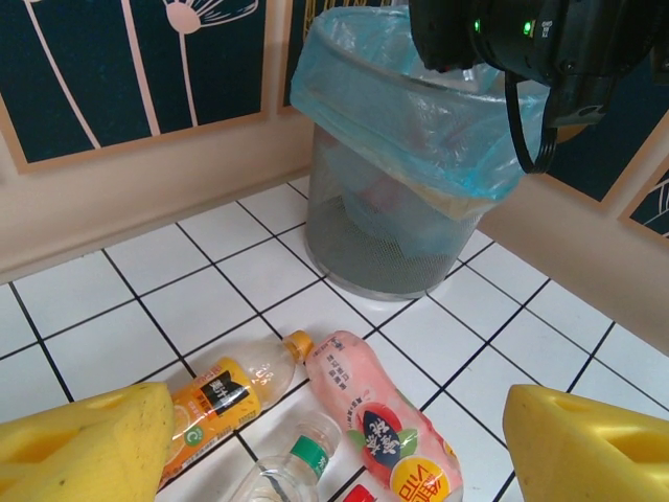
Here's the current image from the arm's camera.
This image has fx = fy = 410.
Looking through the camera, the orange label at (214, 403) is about 34.2 cm away.
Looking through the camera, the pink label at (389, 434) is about 34.5 cm away.
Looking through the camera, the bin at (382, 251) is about 46.2 cm away.
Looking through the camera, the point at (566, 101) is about 19.0 cm away.
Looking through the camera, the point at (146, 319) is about 45.6 cm away.
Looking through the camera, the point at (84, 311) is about 45.0 cm away.
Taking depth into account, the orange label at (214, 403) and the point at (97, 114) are 35.0 cm apart.
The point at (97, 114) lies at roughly 46.4 cm from the camera.
